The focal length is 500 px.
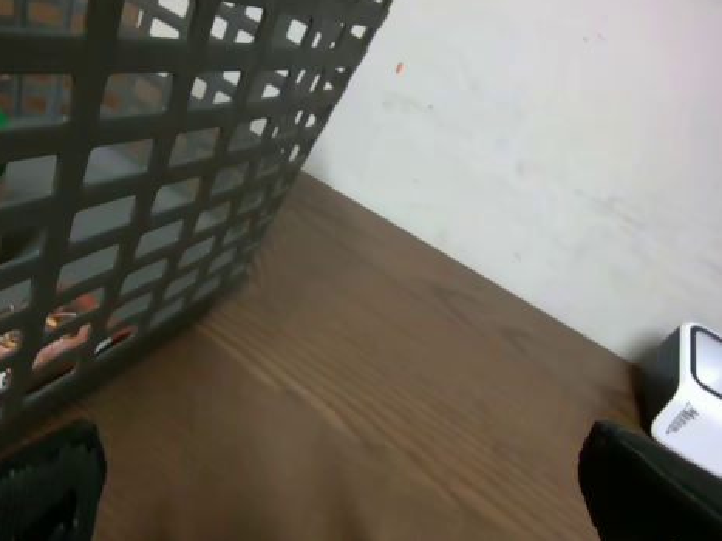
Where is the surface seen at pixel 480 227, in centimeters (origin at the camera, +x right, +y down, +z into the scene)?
(14.1, -5.1, 60.6)

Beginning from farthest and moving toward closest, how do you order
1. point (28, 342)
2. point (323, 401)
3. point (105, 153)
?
point (105, 153), point (323, 401), point (28, 342)

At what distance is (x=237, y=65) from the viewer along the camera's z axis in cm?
16.9

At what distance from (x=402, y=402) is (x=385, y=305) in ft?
0.385

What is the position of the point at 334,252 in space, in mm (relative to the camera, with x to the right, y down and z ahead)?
(-27, -18, 513)

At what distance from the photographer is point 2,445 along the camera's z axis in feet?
0.693

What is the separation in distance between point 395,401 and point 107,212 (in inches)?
9.68

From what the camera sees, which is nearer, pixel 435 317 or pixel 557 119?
pixel 435 317

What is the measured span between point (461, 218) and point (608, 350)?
0.232 m

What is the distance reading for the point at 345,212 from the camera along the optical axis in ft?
1.971

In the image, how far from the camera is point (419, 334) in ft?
1.499

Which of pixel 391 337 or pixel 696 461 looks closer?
pixel 391 337

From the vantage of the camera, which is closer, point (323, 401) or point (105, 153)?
point (323, 401)

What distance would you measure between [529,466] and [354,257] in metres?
0.252

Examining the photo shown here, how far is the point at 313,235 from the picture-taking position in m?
0.521

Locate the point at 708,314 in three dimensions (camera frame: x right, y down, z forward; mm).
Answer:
(376, 48, 554)

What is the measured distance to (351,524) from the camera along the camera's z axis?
0.905 feet

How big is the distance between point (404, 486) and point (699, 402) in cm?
30.9

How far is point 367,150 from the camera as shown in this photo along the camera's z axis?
61.7cm

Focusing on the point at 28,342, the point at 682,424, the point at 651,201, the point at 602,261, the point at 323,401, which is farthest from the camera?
the point at 602,261

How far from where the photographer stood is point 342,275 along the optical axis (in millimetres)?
482

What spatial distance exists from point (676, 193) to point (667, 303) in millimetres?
123

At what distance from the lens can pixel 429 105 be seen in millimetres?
575
